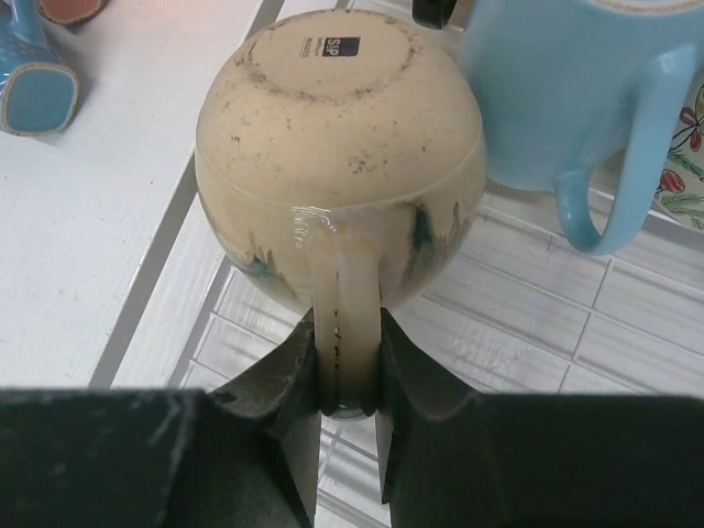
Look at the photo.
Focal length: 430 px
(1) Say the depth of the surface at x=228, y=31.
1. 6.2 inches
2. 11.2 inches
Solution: 2
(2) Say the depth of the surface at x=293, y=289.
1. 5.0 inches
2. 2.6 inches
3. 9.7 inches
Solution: 1
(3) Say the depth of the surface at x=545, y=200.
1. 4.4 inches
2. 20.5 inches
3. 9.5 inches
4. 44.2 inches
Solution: 3
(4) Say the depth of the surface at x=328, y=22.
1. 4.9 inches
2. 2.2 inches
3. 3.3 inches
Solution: 1
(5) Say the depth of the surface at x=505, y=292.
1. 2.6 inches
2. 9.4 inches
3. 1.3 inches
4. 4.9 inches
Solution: 2
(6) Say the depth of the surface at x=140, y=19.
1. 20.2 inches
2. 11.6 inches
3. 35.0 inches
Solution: 2
